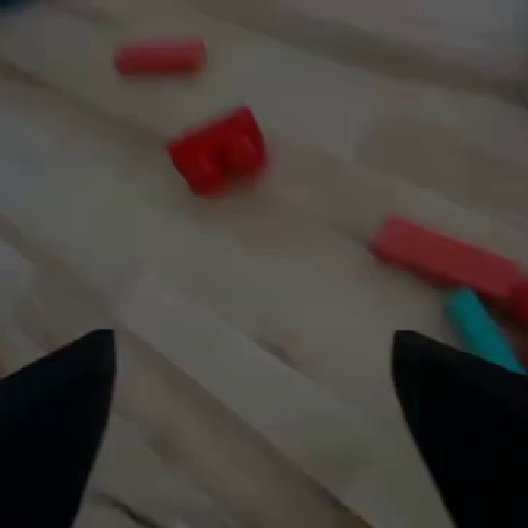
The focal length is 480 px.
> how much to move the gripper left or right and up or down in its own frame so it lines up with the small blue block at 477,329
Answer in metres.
0.126 metres to the right / 0.061 metres down
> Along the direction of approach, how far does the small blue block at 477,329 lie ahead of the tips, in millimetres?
123 millimetres
